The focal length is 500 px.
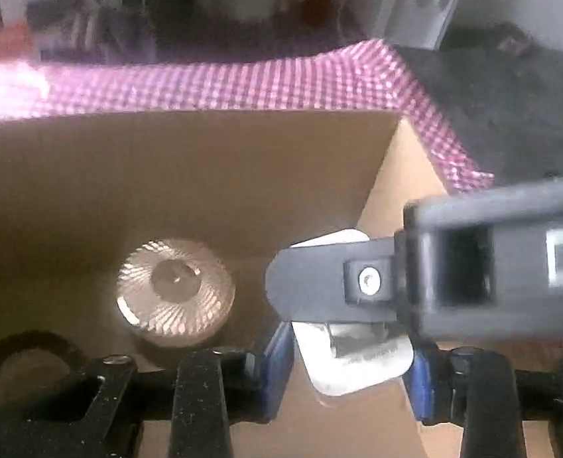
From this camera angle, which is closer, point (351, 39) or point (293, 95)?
point (293, 95)

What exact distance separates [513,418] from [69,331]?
229 mm

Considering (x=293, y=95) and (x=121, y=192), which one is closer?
(x=121, y=192)

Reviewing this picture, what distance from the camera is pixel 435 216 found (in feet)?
0.199

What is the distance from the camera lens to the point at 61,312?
25.1 cm

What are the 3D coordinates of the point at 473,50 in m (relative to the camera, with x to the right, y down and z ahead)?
(0.682, -0.645, 1.621)

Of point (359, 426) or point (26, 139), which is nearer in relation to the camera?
point (26, 139)

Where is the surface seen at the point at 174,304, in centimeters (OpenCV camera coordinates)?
(-4.9, 3.4, 22.0)

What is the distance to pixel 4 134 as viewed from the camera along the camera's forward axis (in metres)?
0.192

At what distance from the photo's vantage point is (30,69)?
0.378 metres

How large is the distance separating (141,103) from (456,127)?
110.5 cm

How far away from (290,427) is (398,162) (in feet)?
0.470

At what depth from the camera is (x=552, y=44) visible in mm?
1786

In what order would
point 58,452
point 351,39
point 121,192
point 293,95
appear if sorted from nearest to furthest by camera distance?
point 58,452 < point 121,192 < point 293,95 < point 351,39

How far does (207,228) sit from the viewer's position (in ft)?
0.880

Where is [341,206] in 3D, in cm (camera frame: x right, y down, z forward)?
(3.3, -1.3, 27.9)

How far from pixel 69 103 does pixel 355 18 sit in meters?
1.348

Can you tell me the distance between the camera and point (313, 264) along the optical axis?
0.106 m

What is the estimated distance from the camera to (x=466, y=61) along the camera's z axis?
1.552 meters

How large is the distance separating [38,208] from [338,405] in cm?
18.0

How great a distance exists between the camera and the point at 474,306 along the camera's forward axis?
0.193ft

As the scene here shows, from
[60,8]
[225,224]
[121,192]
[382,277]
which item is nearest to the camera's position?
[382,277]

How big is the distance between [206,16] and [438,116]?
3.856ft
